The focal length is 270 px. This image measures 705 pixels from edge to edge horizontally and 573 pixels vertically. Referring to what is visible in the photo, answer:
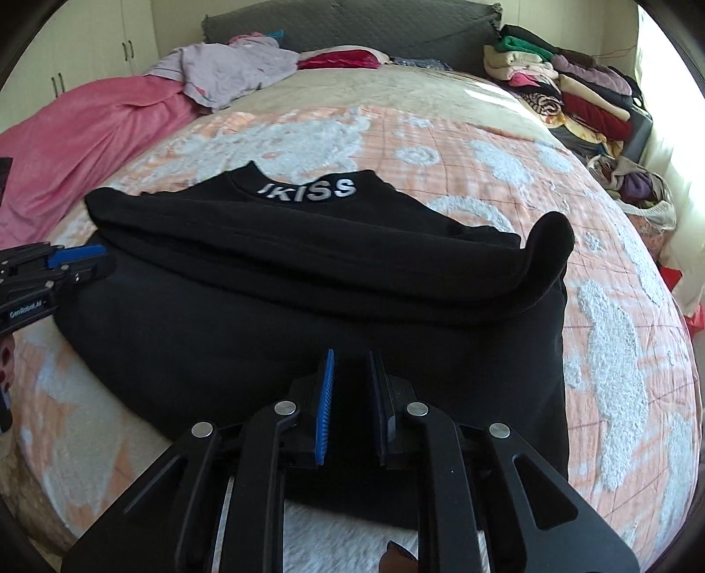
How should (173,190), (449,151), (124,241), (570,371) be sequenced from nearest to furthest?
(570,371) → (124,241) → (173,190) → (449,151)

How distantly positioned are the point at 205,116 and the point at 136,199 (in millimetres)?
607

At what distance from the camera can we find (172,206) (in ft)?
0.588

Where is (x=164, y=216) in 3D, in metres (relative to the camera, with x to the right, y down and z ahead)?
(-0.149, -0.058, 0.174)

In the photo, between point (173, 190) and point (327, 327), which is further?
point (173, 190)

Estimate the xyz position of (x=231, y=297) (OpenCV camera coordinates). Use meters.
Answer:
(-0.070, 0.005, 0.149)

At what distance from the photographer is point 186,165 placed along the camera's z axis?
1.117 feet

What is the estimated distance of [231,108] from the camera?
0.592 metres

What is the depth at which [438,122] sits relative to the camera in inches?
16.94

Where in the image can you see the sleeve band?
(545,237)

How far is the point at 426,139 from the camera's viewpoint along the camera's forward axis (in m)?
0.361

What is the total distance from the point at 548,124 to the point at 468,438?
5.030 ft

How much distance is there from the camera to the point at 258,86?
0.728 metres

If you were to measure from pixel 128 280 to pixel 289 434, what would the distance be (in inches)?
6.92

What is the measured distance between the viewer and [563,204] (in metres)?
0.262

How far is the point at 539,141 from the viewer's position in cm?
41.2

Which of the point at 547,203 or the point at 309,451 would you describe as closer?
the point at 309,451

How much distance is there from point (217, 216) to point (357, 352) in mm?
133
